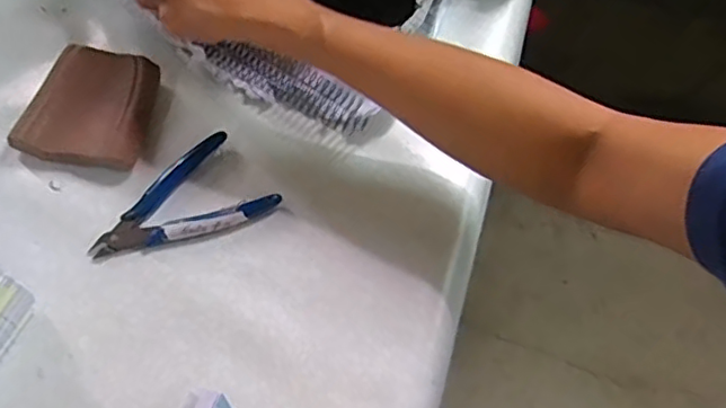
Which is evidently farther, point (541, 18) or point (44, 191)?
point (541, 18)

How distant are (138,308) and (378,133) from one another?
209 mm

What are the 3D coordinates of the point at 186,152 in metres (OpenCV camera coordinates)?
(-0.128, -0.037, 0.477)

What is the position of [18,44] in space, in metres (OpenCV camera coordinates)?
(-0.268, -0.124, 0.512)

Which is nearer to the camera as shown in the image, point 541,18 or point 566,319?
point 566,319

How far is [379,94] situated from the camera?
415mm

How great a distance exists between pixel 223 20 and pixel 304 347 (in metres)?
0.210

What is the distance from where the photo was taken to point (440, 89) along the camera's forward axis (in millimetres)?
396

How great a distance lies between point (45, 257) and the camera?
0.436 metres

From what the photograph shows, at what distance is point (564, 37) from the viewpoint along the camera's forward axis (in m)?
1.482

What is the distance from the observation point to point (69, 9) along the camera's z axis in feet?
1.737

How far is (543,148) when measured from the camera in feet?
1.260

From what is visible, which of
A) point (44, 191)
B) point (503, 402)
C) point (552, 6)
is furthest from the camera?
point (552, 6)

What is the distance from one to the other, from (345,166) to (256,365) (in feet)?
0.512

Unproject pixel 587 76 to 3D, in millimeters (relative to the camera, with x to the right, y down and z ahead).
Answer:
(519, -295, 1520)

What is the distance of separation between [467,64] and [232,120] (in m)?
0.187

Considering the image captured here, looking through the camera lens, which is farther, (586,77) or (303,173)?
(586,77)

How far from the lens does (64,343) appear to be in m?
0.412

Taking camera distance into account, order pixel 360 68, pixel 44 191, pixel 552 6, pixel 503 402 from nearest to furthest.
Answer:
pixel 360 68 → pixel 44 191 → pixel 503 402 → pixel 552 6

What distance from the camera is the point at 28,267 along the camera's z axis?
43.3cm

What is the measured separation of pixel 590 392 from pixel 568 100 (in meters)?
1.045

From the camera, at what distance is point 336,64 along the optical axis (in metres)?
0.408

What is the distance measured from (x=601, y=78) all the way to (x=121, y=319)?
134.5 centimetres
